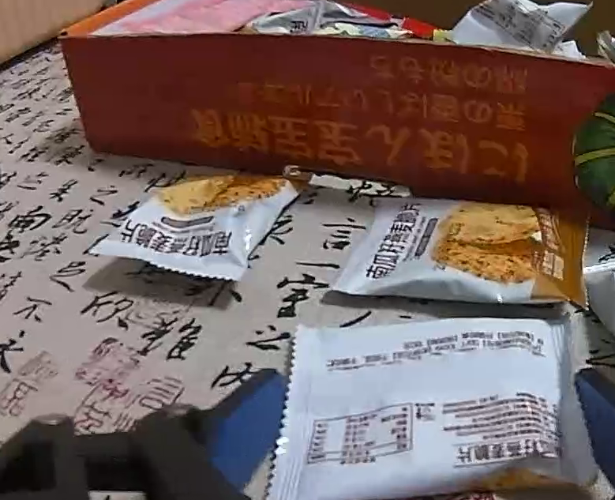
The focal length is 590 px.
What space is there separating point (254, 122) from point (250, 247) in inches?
2.68

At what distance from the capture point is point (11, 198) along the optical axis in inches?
11.59

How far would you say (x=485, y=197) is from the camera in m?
0.228

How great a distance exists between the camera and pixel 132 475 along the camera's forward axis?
0.084m

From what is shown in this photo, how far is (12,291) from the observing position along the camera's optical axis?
229 mm

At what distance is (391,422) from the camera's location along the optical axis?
0.149m

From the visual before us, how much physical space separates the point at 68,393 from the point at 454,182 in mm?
166

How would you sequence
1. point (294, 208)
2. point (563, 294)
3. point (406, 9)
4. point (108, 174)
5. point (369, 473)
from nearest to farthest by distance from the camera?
point (369, 473), point (563, 294), point (294, 208), point (108, 174), point (406, 9)

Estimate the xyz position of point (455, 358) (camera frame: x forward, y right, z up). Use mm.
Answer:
(161, 41, -31)

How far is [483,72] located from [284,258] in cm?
10.0

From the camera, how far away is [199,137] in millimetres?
277

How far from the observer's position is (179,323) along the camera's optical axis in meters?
0.203

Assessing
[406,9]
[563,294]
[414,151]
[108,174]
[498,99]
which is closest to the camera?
[563,294]

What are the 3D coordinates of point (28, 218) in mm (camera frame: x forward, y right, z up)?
(275, -143, 15)

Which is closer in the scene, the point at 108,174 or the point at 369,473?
the point at 369,473

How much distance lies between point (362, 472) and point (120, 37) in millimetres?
221

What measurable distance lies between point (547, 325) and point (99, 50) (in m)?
0.239

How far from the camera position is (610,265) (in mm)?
178

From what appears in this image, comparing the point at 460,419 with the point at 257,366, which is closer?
the point at 460,419

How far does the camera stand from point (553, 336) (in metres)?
0.165

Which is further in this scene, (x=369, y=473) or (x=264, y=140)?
(x=264, y=140)

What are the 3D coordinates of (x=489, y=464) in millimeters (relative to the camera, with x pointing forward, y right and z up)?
(131, 42, -52)

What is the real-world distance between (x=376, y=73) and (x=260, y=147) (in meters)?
0.072
